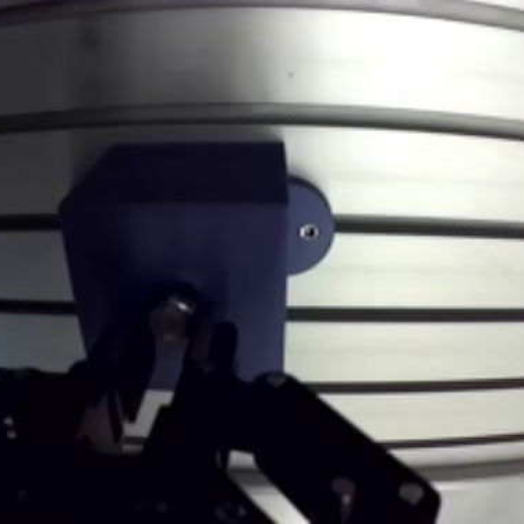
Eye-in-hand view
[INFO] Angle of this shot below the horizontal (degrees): 60
